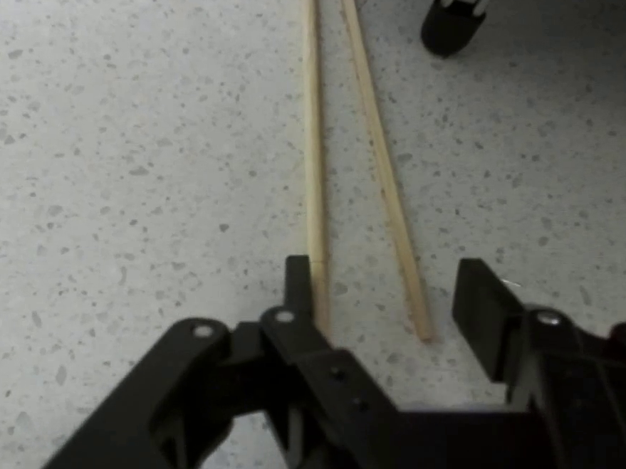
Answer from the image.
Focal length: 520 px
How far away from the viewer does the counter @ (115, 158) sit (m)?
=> 0.179 m
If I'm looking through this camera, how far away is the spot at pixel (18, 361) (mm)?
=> 154 mm
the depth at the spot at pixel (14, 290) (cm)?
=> 16.0 cm
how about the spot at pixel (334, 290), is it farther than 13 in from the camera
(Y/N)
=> N
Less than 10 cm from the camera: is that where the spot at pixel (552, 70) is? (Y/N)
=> N
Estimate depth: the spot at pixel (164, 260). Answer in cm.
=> 17.0 cm
